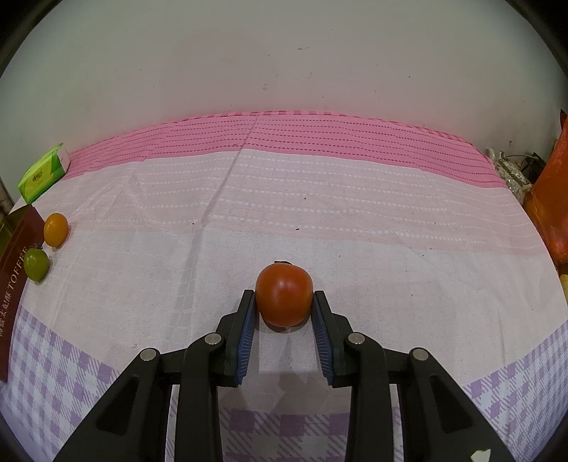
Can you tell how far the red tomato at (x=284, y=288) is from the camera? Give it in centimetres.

Roughly 10.4 cm

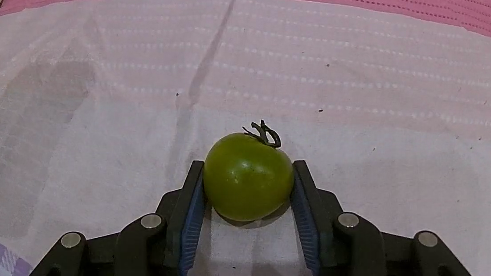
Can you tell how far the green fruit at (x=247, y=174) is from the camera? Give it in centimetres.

Roughly 9.7 cm

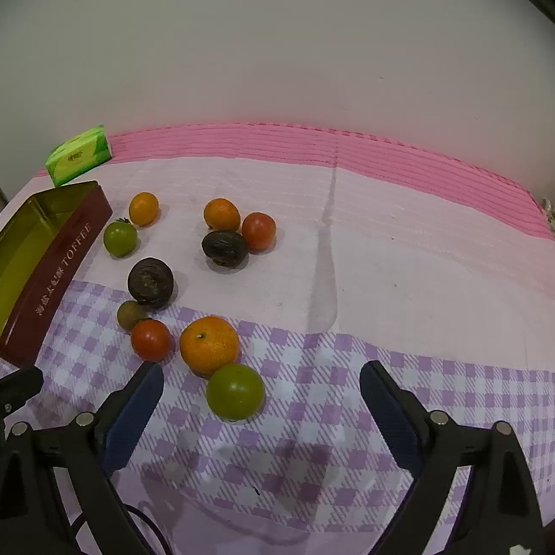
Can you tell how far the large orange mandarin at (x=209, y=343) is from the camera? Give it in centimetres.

Roughly 16.0 cm

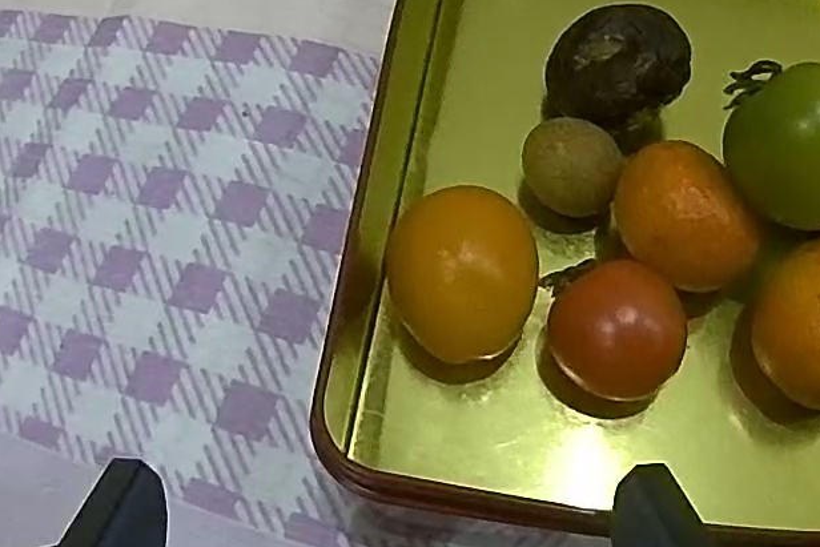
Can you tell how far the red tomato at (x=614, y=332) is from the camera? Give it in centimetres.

Roughly 16.8 cm

